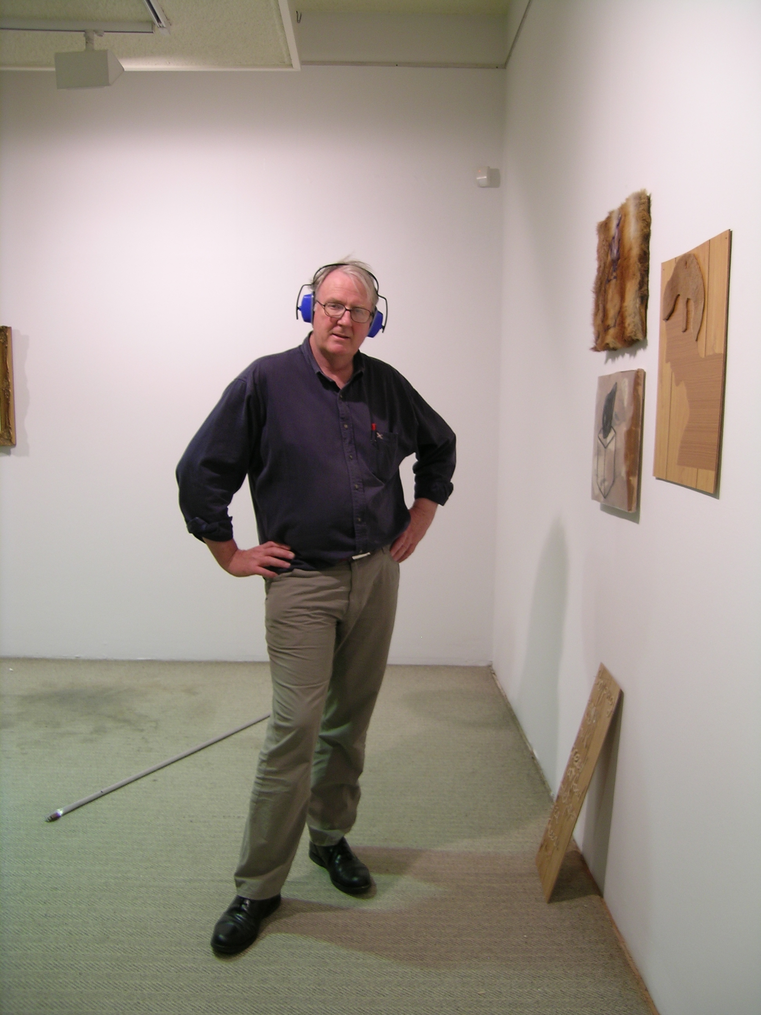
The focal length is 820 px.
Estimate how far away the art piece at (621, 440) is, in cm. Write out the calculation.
Edge pixels: (623, 370), (617, 509)
True span: about 37.8 cm
Apparent span = sqrt((623 - 617)^2 + (509 - 370)^2) = 139 px
Depth = focal length * true span / apparent span = 820 * 37.8 / 139 = 223.0 cm
